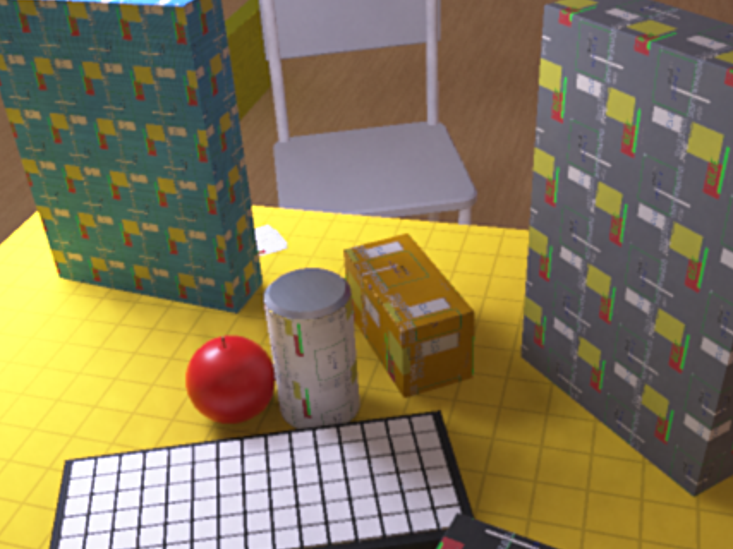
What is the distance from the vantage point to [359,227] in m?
0.972

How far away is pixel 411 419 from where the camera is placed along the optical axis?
69.7 cm

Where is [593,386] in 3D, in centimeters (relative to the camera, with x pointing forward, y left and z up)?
(69.7, -17.6, -8.8)

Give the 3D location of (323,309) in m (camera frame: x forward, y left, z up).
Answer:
(0.643, 0.032, -0.026)

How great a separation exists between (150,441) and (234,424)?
0.070 metres

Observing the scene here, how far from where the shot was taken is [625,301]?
2.071 feet

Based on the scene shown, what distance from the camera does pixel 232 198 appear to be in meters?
0.805

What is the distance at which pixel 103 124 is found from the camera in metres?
0.779

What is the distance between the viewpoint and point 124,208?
82.7cm

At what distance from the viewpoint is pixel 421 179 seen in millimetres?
2042

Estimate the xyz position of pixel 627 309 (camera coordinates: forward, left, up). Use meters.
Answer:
(0.633, -0.183, -0.025)

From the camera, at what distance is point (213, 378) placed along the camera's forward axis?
68.2 cm

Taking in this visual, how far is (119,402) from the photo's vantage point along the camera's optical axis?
2.467ft
